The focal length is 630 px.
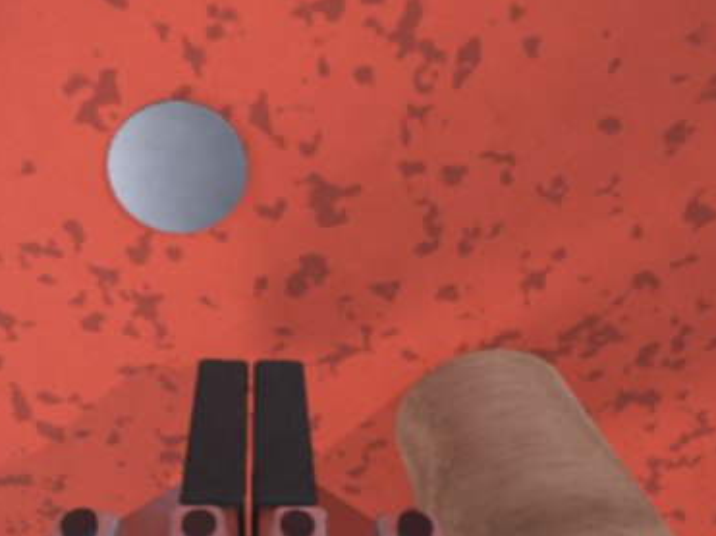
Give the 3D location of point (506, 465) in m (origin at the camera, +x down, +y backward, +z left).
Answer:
(0.035, -0.116, -0.026)

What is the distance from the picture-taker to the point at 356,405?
0.476 feet

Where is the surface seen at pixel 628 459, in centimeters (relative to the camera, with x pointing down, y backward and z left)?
(4.9, -17.0, -6.7)

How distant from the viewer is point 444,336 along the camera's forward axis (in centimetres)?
13.9

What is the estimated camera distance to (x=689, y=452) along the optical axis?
0.565 feet

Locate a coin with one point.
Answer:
(178, 166)

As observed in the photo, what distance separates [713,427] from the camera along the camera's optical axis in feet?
0.553

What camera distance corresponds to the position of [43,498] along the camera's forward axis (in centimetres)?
14.3

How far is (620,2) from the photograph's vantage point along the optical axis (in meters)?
0.111

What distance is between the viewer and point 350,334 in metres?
0.135

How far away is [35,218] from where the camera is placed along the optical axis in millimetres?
108
